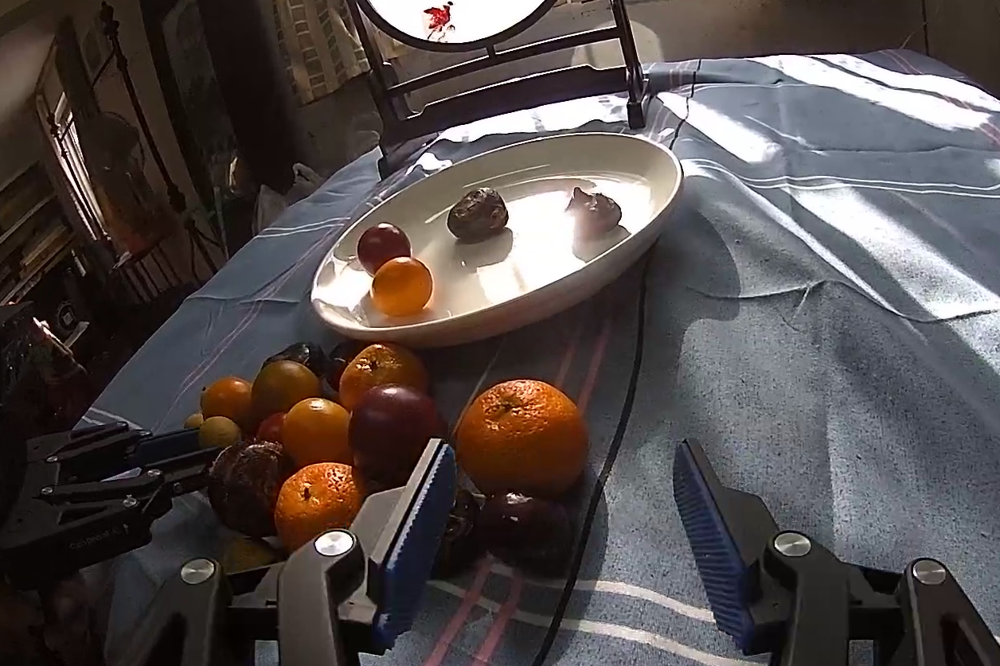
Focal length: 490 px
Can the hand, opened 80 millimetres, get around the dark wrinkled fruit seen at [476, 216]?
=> Yes.
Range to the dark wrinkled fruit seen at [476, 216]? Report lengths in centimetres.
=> Approx. 33.0 centimetres.
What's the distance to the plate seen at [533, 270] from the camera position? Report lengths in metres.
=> Approx. 0.289 metres.
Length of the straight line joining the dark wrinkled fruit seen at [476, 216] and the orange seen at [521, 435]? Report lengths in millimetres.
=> Approx. 215 millimetres.
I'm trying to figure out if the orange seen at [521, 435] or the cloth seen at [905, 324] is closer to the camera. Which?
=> The orange.
